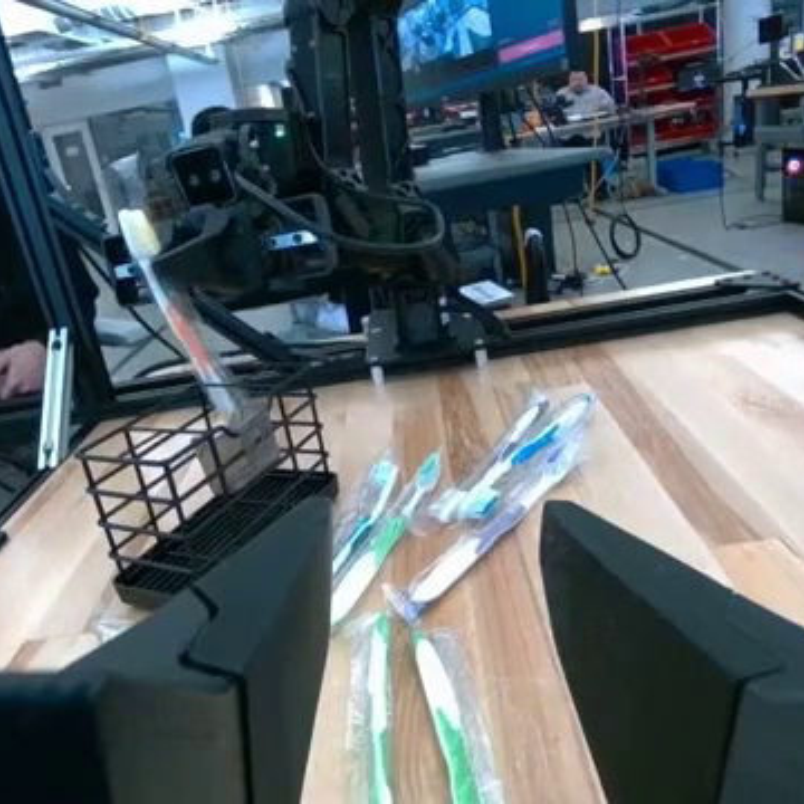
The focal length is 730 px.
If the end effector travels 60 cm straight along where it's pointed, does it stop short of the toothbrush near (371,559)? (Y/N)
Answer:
N
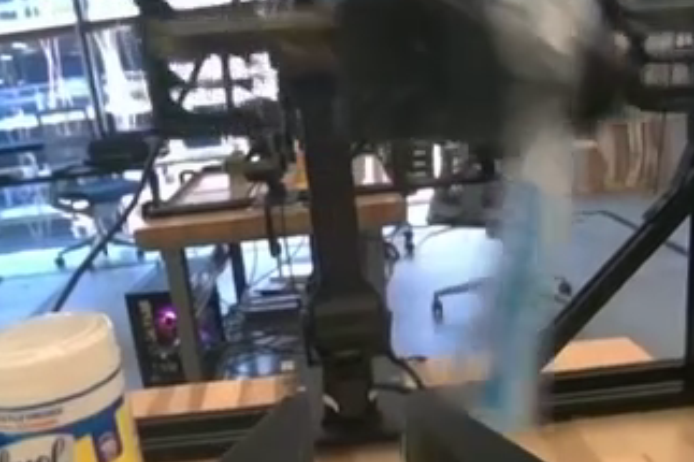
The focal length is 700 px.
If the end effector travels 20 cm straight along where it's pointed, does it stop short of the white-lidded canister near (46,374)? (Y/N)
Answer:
Y
